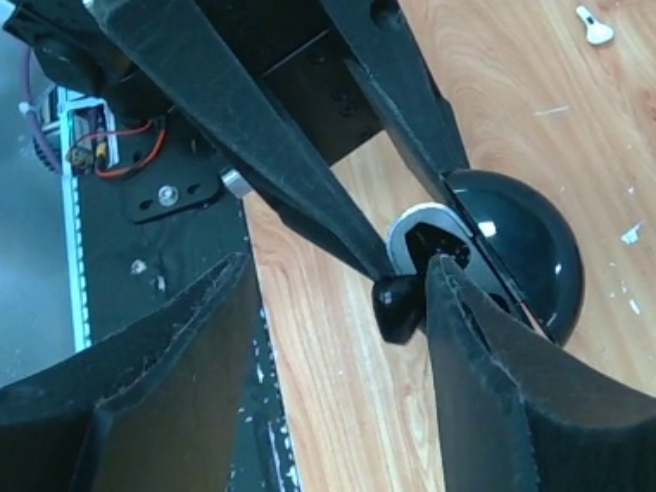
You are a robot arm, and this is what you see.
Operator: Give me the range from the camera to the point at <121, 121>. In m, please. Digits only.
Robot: 0.484
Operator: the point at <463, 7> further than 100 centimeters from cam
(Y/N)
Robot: N
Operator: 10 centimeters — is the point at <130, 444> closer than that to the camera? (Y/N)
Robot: Y
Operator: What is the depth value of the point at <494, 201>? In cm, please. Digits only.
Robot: 14.6
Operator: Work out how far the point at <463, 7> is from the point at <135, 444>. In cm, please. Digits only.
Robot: 44.1
